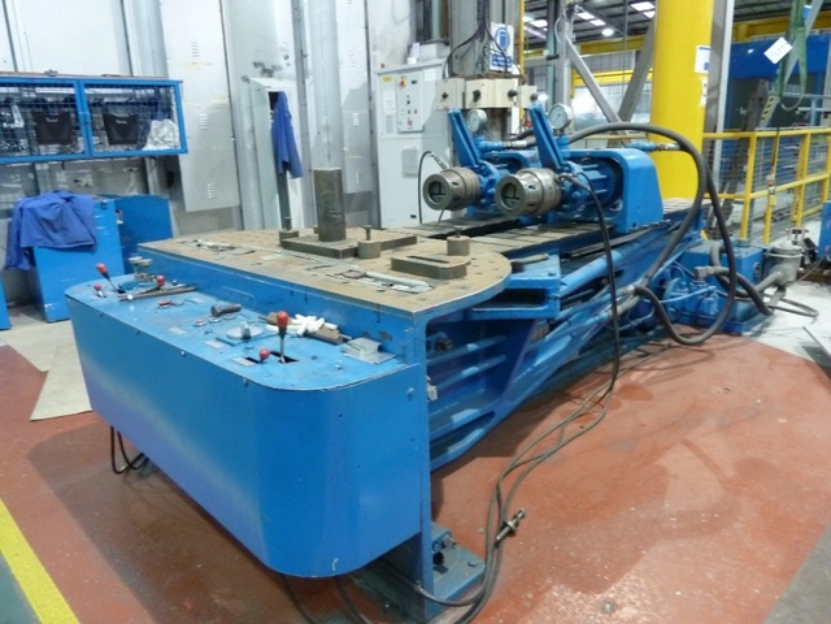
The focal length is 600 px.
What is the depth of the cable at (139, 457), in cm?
292.0
